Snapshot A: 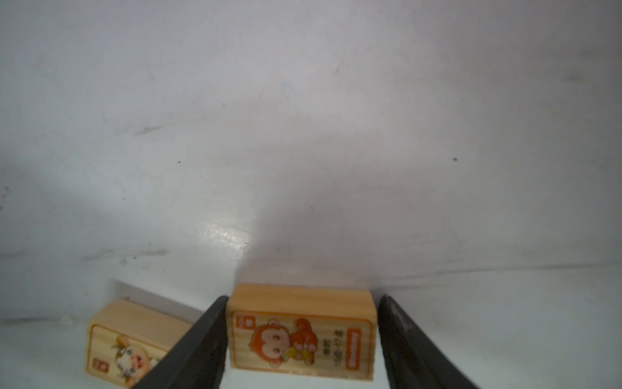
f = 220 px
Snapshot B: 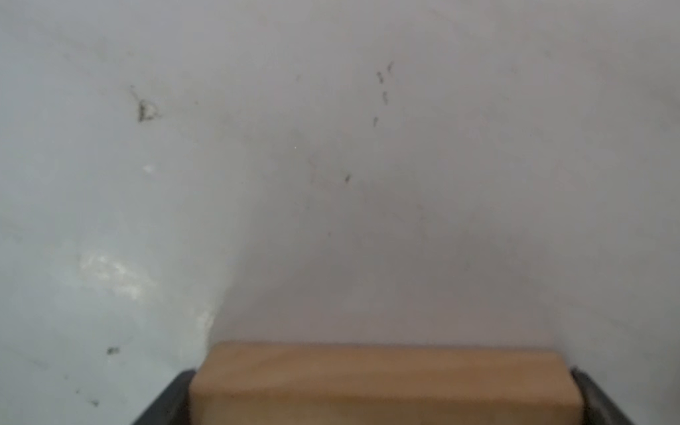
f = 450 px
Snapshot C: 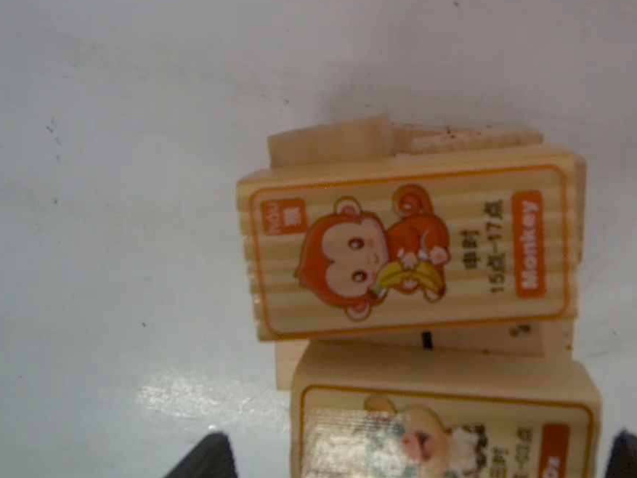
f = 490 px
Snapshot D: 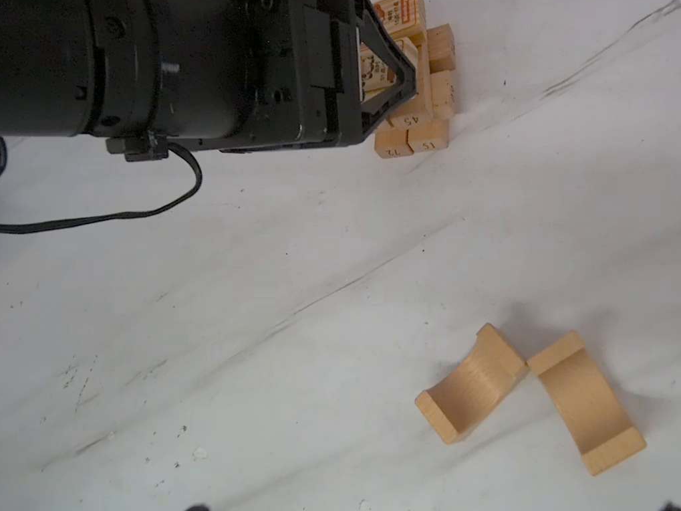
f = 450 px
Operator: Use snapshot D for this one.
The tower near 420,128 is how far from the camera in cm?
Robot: 30.4
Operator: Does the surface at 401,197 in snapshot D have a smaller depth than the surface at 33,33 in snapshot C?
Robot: no
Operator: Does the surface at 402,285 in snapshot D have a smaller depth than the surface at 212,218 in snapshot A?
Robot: no
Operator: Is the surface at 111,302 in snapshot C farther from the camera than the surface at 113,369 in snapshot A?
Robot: yes
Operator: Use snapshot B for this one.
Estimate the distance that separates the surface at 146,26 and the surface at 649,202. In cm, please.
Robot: 10.6
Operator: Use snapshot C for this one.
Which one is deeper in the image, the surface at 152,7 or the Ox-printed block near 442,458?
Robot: surface at 152,7
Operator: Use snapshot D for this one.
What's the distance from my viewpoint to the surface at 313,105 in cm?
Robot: 18.4
